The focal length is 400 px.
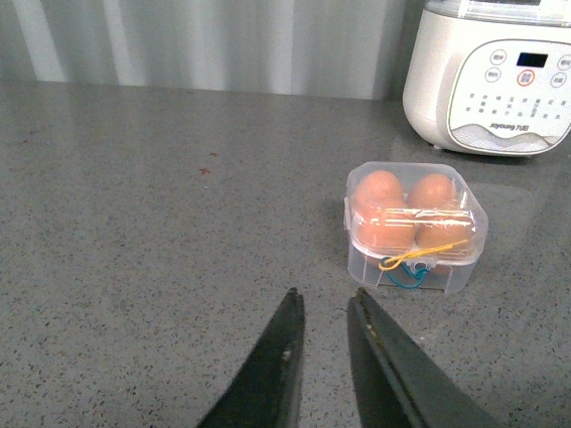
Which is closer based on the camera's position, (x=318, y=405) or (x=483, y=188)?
(x=318, y=405)

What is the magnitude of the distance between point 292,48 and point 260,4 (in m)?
0.089

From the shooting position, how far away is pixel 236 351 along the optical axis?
0.251 metres

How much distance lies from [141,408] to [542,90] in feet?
1.670

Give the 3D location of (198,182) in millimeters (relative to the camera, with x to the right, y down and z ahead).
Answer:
(-94, -34, 438)

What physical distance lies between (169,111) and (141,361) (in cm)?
48.8

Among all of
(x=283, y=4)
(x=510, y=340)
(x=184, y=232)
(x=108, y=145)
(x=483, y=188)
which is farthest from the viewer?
(x=283, y=4)

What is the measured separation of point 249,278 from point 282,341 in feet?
0.774

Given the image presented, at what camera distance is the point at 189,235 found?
354mm

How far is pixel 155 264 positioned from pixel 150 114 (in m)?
0.385

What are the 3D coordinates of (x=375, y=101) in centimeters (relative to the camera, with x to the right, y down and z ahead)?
(16.7, -21.1, 75.1)

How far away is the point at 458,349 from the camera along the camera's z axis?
0.858 feet

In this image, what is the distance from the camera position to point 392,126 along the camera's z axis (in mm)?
633

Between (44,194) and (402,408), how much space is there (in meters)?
0.430

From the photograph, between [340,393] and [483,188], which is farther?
[483,188]

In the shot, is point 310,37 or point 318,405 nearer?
point 318,405

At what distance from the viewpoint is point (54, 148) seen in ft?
1.635

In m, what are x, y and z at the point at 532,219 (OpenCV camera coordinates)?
(0.256, 0.005, 0.413)

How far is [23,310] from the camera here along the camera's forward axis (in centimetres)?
27.2

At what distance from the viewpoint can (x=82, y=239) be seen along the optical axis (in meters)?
0.343

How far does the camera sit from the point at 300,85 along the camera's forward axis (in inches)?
29.17

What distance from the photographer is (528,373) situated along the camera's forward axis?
24.8cm

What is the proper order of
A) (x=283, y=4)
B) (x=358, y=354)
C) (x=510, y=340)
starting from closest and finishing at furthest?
(x=358, y=354)
(x=510, y=340)
(x=283, y=4)
